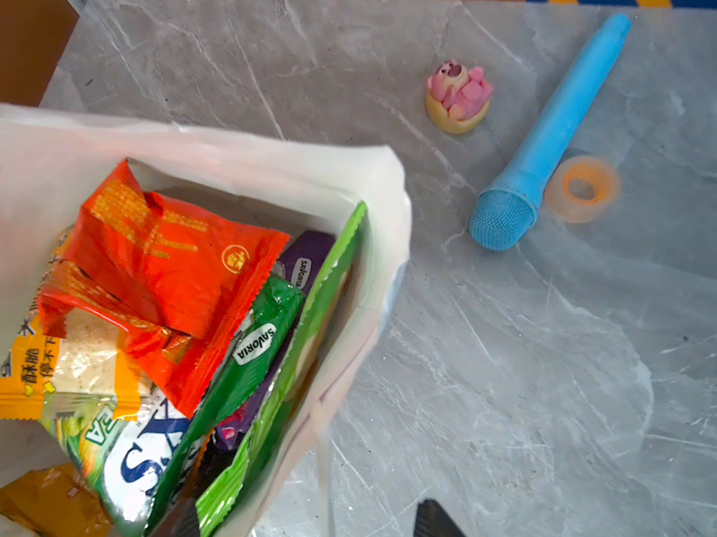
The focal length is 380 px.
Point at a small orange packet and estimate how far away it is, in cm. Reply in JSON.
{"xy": [164, 269], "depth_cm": 16.0}
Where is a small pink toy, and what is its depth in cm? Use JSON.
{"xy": [460, 90], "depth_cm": 34.9}
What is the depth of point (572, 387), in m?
0.30
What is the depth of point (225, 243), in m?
0.16
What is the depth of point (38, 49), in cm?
54.5
